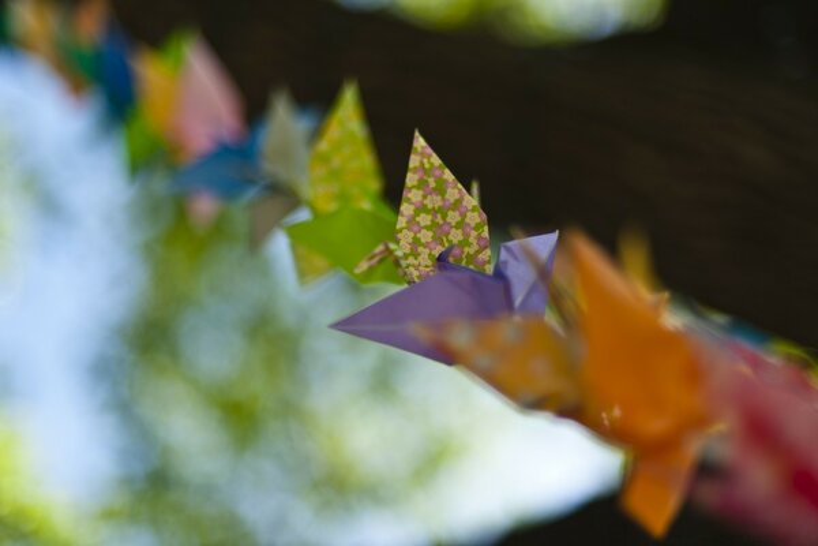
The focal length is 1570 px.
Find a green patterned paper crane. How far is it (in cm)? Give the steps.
Position in the image: (344, 198)
Edges: (341, 268), (348, 82)
Size in pixels = √((348 − 341)² + (268 − 82)²) = 186 px
Actual size ≈ 5.8 cm
Distance from the camera = focal length × actual size ÷ size in pixels = 1570 × 5.8 ÷ 186 = 49.0 cm
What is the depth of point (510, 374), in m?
0.354
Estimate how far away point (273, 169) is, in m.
0.540
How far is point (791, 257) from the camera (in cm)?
63.5
